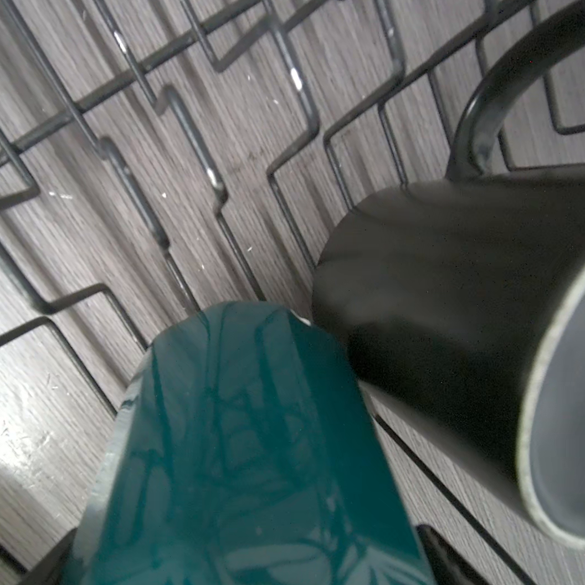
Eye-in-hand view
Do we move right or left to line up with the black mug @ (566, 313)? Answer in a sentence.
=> For alignment with the black mug @ (566, 313), the direction of travel is right.
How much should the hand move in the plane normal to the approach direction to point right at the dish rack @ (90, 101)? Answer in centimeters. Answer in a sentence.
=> It's 6 centimeters to the left and 10 centimeters up in the gripper's frame.
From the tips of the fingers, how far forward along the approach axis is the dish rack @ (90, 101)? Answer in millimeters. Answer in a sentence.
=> Only counting the approach direction, the dish rack @ (90, 101) is forward of the fingertip plane by 98 millimeters.
